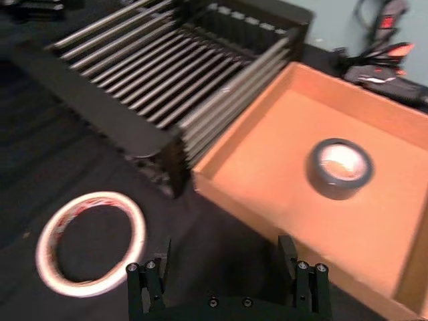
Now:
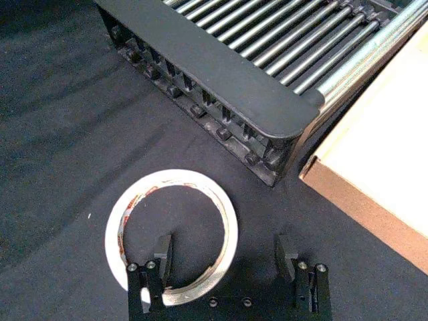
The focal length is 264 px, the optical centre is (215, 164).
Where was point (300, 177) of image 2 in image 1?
[195, 190]
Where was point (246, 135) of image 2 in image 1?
[150, 161]
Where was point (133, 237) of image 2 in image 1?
[63, 247]
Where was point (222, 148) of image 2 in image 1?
[138, 173]
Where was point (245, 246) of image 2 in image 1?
[151, 245]
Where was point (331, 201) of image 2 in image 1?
[219, 205]
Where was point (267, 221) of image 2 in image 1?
[169, 224]
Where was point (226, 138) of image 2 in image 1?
[140, 165]
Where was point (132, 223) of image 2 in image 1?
[63, 237]
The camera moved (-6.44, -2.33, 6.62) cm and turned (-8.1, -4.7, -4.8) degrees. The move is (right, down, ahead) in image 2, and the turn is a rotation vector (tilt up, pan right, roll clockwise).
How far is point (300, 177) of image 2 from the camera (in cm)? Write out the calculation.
Match in image 1: (195, 190)
Lens distortion: small
Without the rotation = (195, 190) rotated by (8.1, 4.7, 4.8) degrees = (216, 152)
Parallax in x = 216 - 300 = -84 px
Pixels from centre = 216 - 215 = 1 px
Depth = (focal length × move right - pixels from centre × move ahead) / parallax = (264 × (-6.44) - 1 × 6.62) / (-84) = (-1700.16 - 6.62) / (-84) = -1706.78 / (-84) = 20.3 cm
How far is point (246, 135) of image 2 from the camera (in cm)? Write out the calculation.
Match in image 1: (150, 161)
Lens distortion: small
Without the rotation = (150, 161) rotated by (8.1, 4.7, 4.8) degrees = (174, 119)
Parallax in x = 174 - 246 = -72 px
Pixels from centre = 174 - 215 = -41 px
Depth = (focal length × move right - pixels from centre × move ahead) / parallax = (264 × (-6.44) - (-41) × 6.62) / (-72) = (-1700.16 - (-271.42)) / (-72) = -1428.74 / (-72) = 19.8 cm
